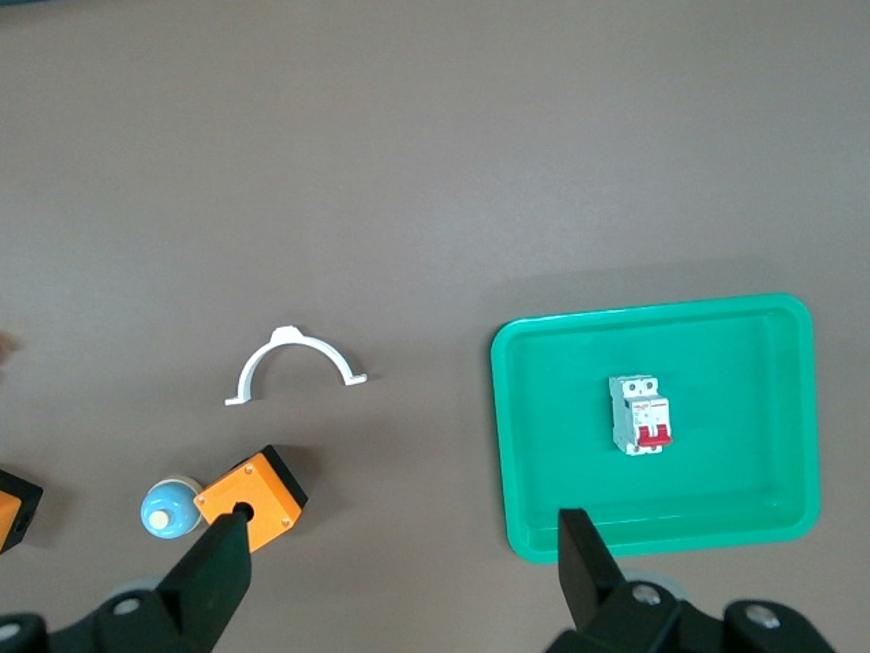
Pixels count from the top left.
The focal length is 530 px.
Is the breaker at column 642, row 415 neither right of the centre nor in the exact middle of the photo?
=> no
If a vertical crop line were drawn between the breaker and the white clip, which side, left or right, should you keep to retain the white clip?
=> left
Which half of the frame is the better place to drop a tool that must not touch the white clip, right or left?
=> right
